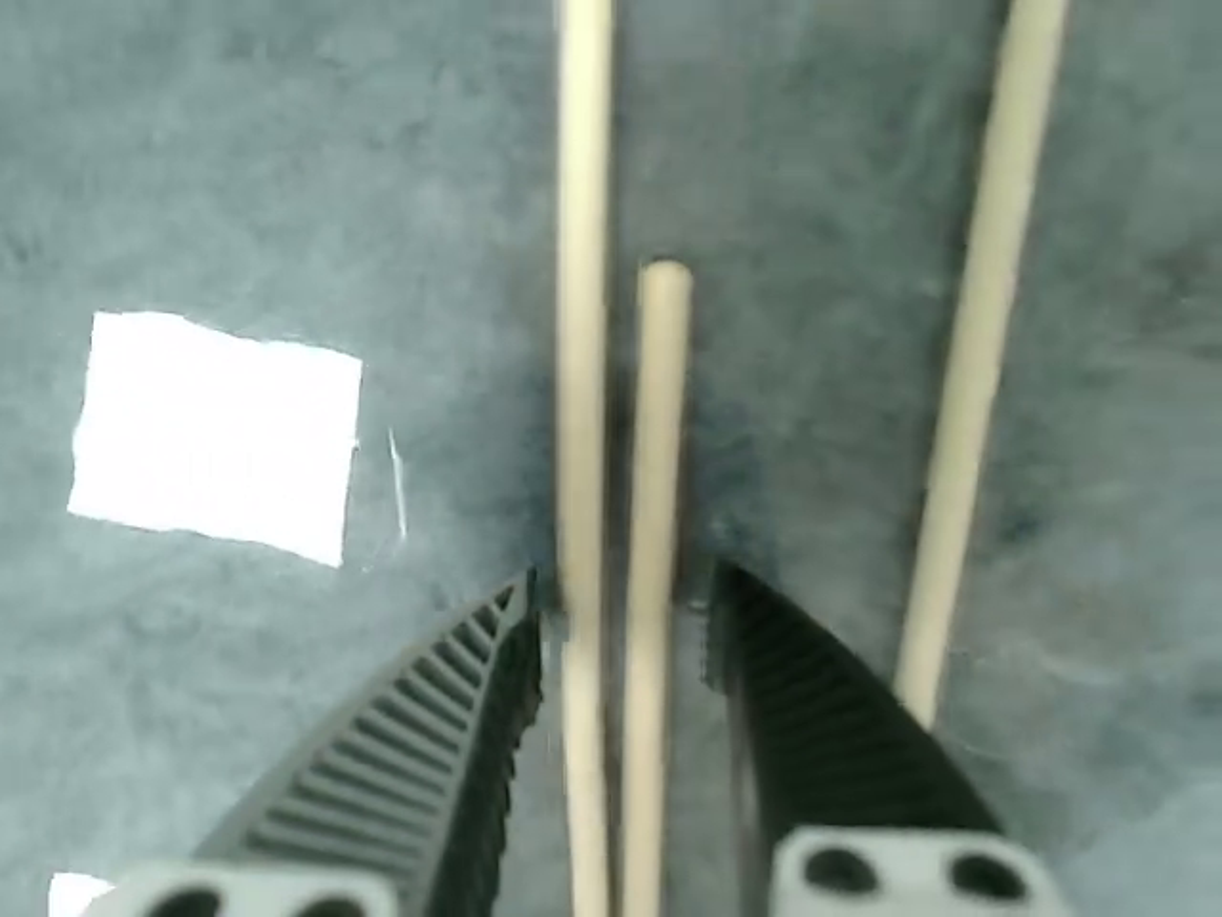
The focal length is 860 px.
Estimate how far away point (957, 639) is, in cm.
12.6
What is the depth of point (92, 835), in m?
0.13
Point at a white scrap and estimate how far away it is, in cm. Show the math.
Position in the image: (212, 434)
Edge pixels: (82, 406), (350, 460)
Apparent span = √((350 - 82)² + (460 - 406)²) = 273 px
True span ≈ 3.3 cm
Depth = focal length × true span / apparent span = 860 × 3.3 / 273 = 10.4 cm
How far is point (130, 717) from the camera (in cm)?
12.4
